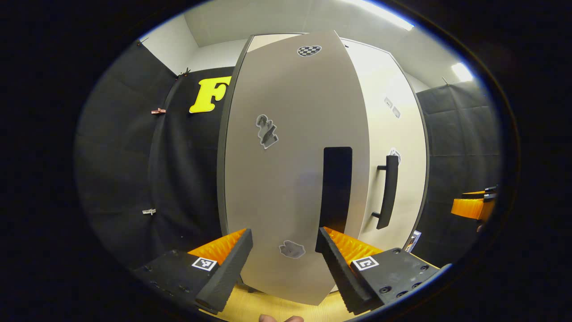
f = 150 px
Looking through the camera, pixel (189,171) is about 70.9 centimetres away.
Measured from the camera, pixel (193,150) is 71.8 centimetres away.
Pixel (178,108) has a depth from the camera of 68.4 centimetres.
The estimated distance from pixel (193,150) to pixel (189,171) is 14.1 centimetres.
From where the picture was taken, pixel (195,129) is about 72.0 centimetres away.
